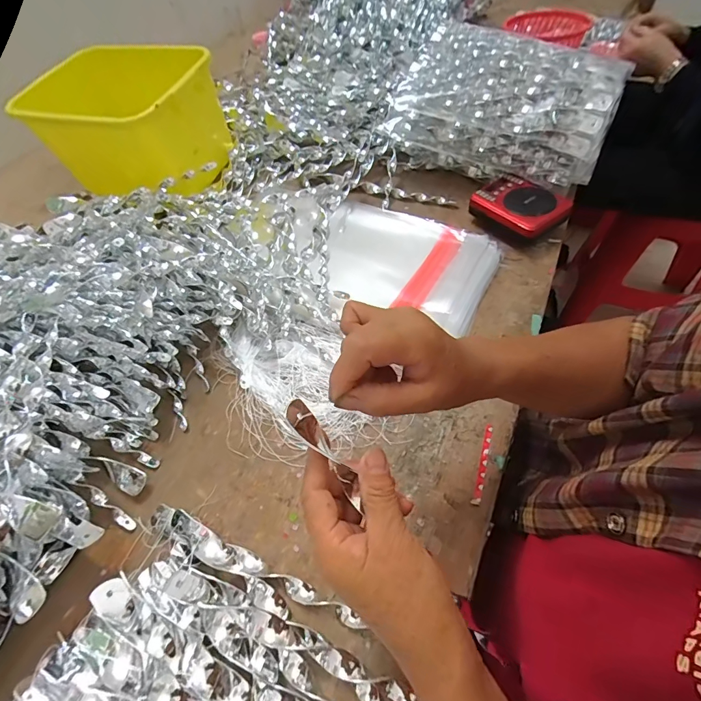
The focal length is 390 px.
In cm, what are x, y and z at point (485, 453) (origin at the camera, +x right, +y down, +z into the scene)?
(14.0, 10.7, 40.4)

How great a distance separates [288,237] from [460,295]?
0.28m

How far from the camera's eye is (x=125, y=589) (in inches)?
12.42

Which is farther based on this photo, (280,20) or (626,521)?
(280,20)

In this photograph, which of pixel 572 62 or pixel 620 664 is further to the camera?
pixel 572 62

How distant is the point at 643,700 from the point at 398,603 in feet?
0.46

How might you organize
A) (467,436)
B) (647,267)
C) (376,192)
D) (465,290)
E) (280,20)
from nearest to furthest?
(467,436) < (465,290) < (376,192) < (280,20) < (647,267)

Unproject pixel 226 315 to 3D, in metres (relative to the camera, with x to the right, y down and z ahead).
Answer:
(-0.169, -0.048, 0.529)

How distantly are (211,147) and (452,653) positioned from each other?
845 mm

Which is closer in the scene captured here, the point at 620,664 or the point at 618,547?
the point at 620,664

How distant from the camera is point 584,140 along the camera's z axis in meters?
0.54

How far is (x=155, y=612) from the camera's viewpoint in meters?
0.31

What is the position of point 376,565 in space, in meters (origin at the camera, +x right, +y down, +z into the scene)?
(0.014, 0.119, 0.216)

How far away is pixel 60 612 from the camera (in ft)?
1.22

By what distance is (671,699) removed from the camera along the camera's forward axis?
0.648 ft

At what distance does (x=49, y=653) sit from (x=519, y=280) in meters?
0.61

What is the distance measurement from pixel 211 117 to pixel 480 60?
48.6 cm

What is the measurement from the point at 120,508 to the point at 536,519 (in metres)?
0.41

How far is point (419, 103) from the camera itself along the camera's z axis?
0.63m

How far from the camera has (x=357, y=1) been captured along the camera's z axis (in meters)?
1.03

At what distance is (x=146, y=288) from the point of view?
511mm

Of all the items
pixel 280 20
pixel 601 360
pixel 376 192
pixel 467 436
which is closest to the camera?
pixel 601 360

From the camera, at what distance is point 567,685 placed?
24.8 cm
